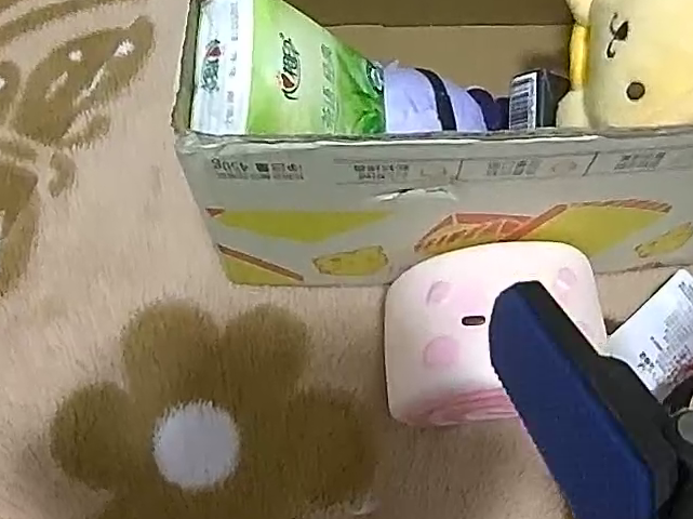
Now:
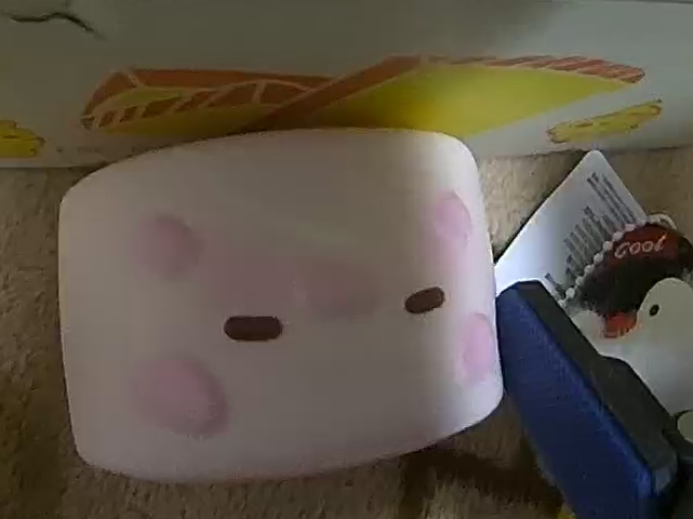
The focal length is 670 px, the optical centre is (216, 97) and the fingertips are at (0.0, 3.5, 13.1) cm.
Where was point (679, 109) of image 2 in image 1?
out of view
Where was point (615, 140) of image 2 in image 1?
[678, 254]
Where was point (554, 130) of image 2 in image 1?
[638, 248]
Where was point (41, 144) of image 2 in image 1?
[384, 263]
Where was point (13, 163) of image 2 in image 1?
[352, 281]
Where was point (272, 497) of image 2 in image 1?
[496, 458]
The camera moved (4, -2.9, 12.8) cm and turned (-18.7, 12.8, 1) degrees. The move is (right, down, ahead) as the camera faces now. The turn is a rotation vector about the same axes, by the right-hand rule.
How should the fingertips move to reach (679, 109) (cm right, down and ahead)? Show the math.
Same point in image 1: out of view, so can't triangulate
Depth by eye ≈ 11.5 cm
Right of the camera ≈ 9.6 cm
Down from the camera ≈ 0.3 cm
From the fingertips = (right, down, depth) - fingertips = (9.6, 0.3, 11.5) - (0.0, 3.5, 13.1) = (9.6, -3.2, -1.6) cm
Between the fingers? no
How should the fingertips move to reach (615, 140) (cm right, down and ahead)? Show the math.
Same point in image 1: (678, 254)
Lens distortion: too large to triangulate
Depth by eye ≈ 13.7 cm
Right of the camera ≈ 9.4 cm
Down from the camera ≈ 1.0 cm
From the fingertips = (right, down, depth) - fingertips = (9.4, 1.0, 13.7) - (0.0, 3.5, 13.1) = (9.4, -2.5, 0.6) cm
Between the fingers? no
